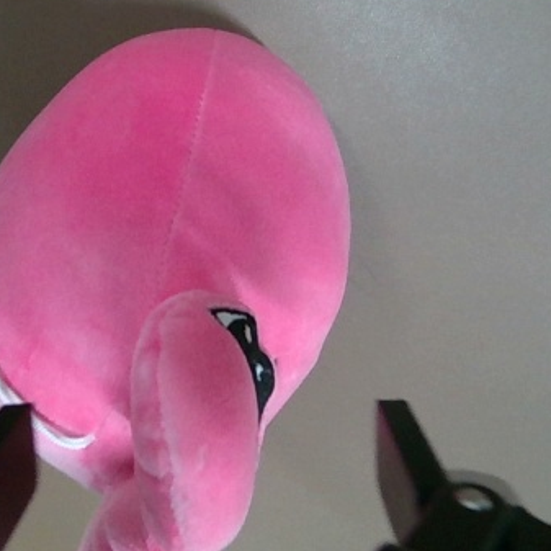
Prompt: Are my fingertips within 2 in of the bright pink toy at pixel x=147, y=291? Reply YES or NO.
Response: YES

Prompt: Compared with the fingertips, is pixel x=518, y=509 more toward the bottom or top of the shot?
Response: bottom

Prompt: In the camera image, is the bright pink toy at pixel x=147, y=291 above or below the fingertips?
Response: above

